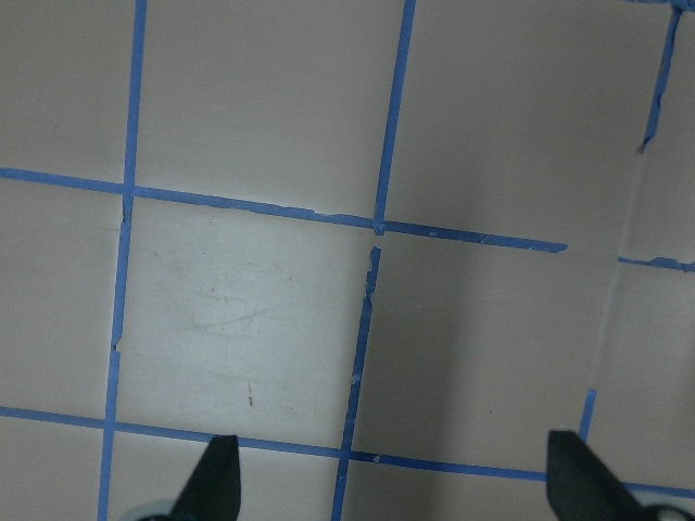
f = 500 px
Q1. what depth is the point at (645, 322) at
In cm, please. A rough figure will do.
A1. 50 centimetres.

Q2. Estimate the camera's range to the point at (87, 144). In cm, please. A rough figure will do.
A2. 47 centimetres.

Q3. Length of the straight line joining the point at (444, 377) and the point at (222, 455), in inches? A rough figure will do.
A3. 16 inches.

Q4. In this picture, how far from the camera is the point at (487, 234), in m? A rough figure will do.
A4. 0.49 metres.

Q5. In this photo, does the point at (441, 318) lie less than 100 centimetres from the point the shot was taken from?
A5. Yes.

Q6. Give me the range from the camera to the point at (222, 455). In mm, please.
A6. 133 millimetres.

